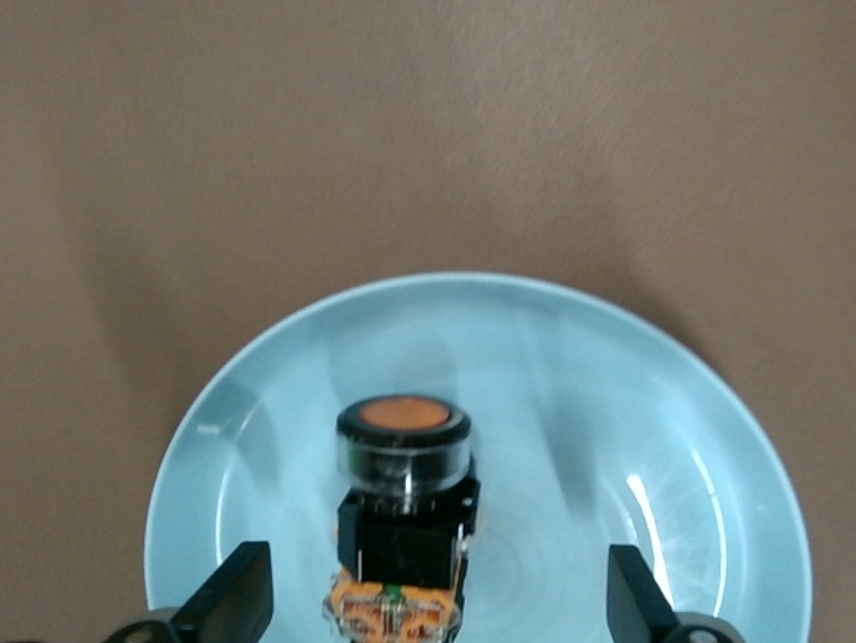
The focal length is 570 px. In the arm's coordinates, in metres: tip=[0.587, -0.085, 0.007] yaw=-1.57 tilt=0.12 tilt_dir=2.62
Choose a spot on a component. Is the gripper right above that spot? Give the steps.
Component: at (406, 515)
Spot straight below the gripper: (439, 575)
Gap right in the image ~ -0.006 m
Gap up in the image ~ 0.026 m
Image right, in the arm's axes = (cos(yaw), sin(yaw)) = (cos(-1.57), sin(-1.57)) = (0.001, -1.000)
Image up, in the arm's axes = (-sin(yaw), cos(yaw)) = (1.000, 0.001)
Move = gap right * image right + gap up * image up = -0.006 * (0.001, -1.000) + 0.026 * (1.000, 0.001) = (0.026, 0.006) m
Goal = tip + move = (0.587, -0.085) + (0.026, 0.006) = (0.613, -0.079) m
Distance to move = sqrt(0.026**2 + 0.006**2) = 0.027 m
Lined up (within 0.02 m)? 0.027 >= 0.02, so no
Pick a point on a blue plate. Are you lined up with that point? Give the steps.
Blue plate: at (612, 440)
Spot straight below the gripper: (439, 575)
Gap right in the image ~ 0.050 m
Gap up in the image ~ 0.038 m
Image right, in the arm's axes = (cos(yaw), sin(yaw)) = (cos(-1.57), sin(-1.57)) = (0.001, -1.000)
Image up, in the arm's axes = (-sin(yaw), cos(yaw)) = (1.000, 0.001)
Move = gap right * image right + gap up * image up = 0.050 * (0.001, -1.000) + 0.038 * (1.000, 0.001) = (0.038, -0.050) m
Goal = tip + move = (0.587, -0.085) + (0.038, -0.050) = (0.625, -0.135) m
Distance to move = sqrt(0.038**2 + (-0.050)**2) = 0.063 m
Lined up (within 0.02 m)? 0.063 >= 0.02, so no
